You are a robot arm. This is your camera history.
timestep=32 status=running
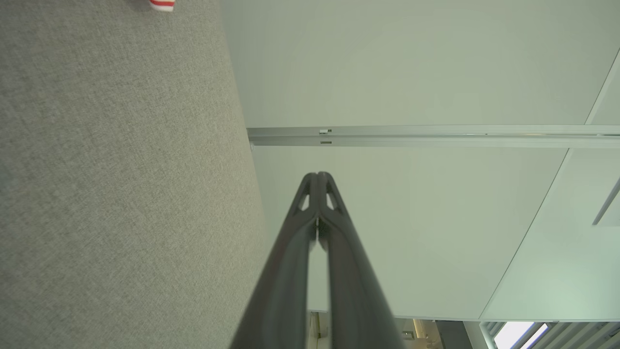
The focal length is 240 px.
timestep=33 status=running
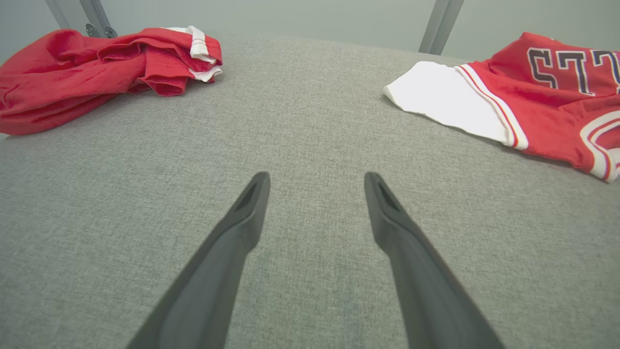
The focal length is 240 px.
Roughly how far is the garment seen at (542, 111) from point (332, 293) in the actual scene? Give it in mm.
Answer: 261 mm
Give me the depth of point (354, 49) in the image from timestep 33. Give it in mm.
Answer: 342 mm
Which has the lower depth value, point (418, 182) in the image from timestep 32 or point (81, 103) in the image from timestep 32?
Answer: point (81, 103) in the image from timestep 32
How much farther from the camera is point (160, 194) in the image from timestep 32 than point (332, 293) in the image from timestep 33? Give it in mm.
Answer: 72 mm
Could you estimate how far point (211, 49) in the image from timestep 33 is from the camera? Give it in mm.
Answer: 240 mm
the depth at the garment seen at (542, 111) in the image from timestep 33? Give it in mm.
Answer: 219 mm
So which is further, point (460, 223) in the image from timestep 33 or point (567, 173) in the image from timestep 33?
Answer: point (567, 173) in the image from timestep 33
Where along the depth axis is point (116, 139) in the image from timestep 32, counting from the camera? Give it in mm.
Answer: 163 mm
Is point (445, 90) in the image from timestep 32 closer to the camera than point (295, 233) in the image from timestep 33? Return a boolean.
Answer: false
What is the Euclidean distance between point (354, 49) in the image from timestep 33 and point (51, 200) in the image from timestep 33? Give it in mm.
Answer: 364 mm
